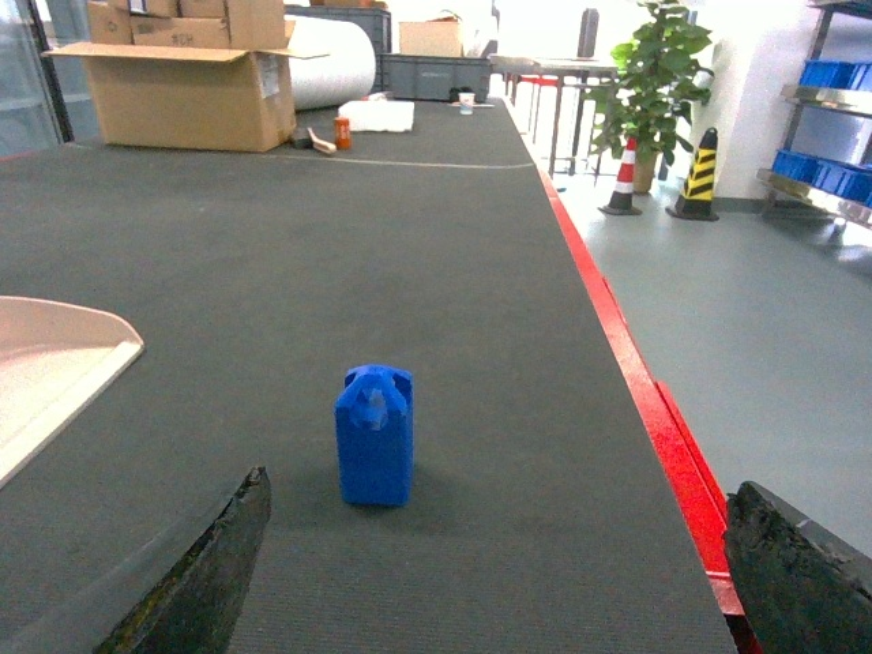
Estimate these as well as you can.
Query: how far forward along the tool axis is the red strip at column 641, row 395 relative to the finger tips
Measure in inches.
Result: 13.1
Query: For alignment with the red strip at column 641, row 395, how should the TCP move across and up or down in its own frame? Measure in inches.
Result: right 6.5 and down 8.9
